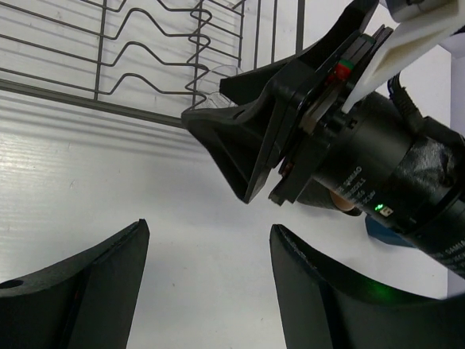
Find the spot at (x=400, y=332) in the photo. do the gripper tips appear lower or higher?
The gripper tips are higher in the photo.
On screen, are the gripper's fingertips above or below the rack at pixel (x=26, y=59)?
The gripper's fingertips appear below the rack at pixel (x=26, y=59) in the photo.
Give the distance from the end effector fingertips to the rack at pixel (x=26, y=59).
The separation between the fingertips and the rack at pixel (x=26, y=59) measures 28 centimeters.
